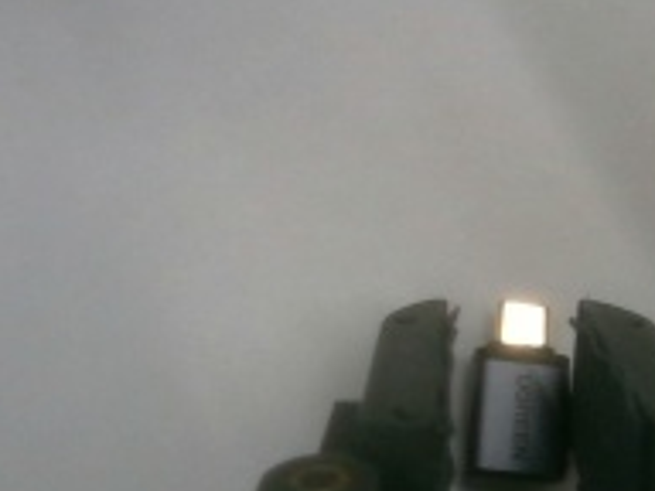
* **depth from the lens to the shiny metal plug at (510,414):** 8.8 cm
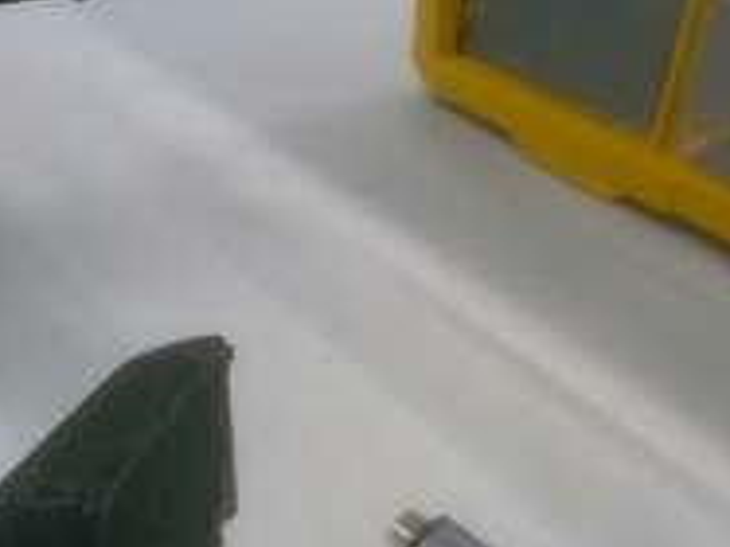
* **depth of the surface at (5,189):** 34.0 cm
